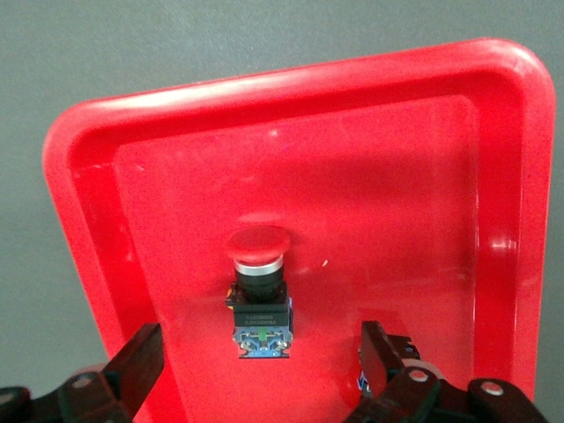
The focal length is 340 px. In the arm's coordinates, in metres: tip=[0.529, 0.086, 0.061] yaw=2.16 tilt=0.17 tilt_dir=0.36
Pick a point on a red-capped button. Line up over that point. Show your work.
Red-capped button: at (256, 246)
Where the gripper would land: (269, 306)
Error right in the image ~ -0.007 m
Error up in the image ~ 0.037 m
Image right, in the arm's axes = (cos(yaw), sin(yaw)) = (cos(2.16), sin(2.16)) = (-0.556, 0.831)
Image up, in the arm's axes = (-sin(yaw), cos(yaw)) = (-0.831, -0.556)
Move = error right * image right + error up * image up = -0.007 * (-0.556, 0.831) + 0.037 * (-0.831, -0.556) = (-0.027, -0.026) m
Goal = tip + move = (0.529, 0.086) + (-0.027, -0.026) = (0.502, 0.060) m
Distance to move = sqrt((-0.027)**2 + (-0.026)**2) = 0.037 m
Lined up before moving (within 0.02 m)? 0.037 >= 0.02, so no
